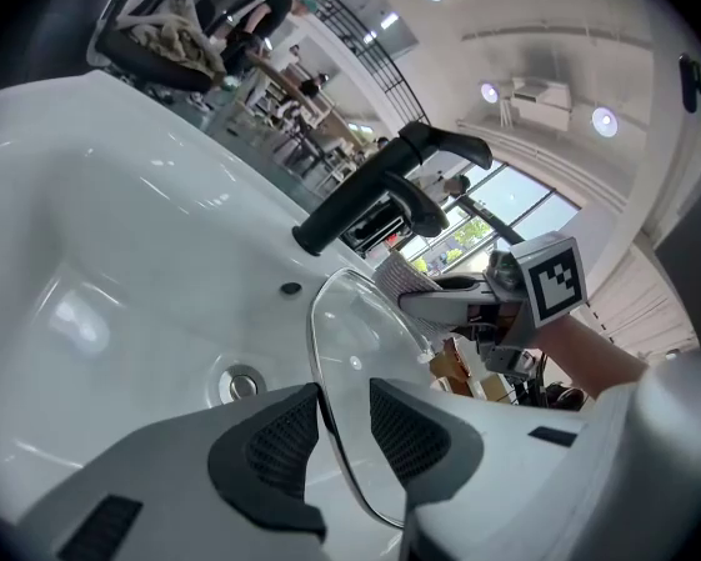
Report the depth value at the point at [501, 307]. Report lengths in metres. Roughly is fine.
0.15 m
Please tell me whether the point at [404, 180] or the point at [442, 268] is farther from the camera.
The point at [442, 268]
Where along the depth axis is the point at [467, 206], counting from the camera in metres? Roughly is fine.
4.12 m
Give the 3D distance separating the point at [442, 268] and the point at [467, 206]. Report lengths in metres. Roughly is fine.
1.81 m
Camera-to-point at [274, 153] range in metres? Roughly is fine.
2.23 m
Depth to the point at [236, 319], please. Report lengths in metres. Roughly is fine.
0.10 m
